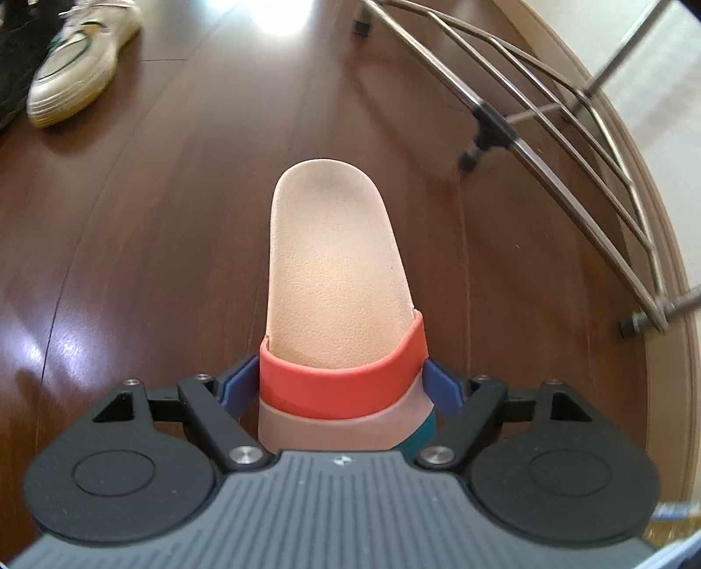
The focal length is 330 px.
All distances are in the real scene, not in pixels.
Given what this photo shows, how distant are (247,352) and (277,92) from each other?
228 millimetres

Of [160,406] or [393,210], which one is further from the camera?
[393,210]

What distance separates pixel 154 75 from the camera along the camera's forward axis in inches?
9.42

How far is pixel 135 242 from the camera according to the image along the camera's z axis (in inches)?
7.28

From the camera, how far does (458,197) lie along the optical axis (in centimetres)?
25.4

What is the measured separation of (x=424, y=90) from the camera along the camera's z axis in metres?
0.30

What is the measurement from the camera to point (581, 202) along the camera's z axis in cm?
29.8

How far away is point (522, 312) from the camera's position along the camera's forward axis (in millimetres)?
230

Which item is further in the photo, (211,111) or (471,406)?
(211,111)

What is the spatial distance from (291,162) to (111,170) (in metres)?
0.15

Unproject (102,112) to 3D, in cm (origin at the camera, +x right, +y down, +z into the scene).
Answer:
(-23.4, -16.7, 21.3)

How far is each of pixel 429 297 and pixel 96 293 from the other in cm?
22.5

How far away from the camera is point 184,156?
0.21m

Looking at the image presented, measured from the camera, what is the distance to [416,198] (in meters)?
0.24

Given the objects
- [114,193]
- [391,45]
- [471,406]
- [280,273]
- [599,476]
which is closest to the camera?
[599,476]

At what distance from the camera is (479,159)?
0.27m

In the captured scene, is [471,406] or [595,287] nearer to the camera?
[471,406]

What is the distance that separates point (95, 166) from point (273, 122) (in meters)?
0.16

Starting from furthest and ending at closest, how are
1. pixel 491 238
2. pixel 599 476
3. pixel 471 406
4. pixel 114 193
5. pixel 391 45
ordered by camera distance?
1. pixel 391 45
2. pixel 491 238
3. pixel 114 193
4. pixel 471 406
5. pixel 599 476

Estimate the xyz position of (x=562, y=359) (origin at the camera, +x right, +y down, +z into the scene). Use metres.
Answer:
(0.180, 0.060, 0.226)

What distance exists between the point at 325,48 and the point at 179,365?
349 millimetres

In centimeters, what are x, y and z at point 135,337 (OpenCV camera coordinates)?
(-12.8, 3.0, 16.7)

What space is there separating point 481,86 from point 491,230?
233 millimetres
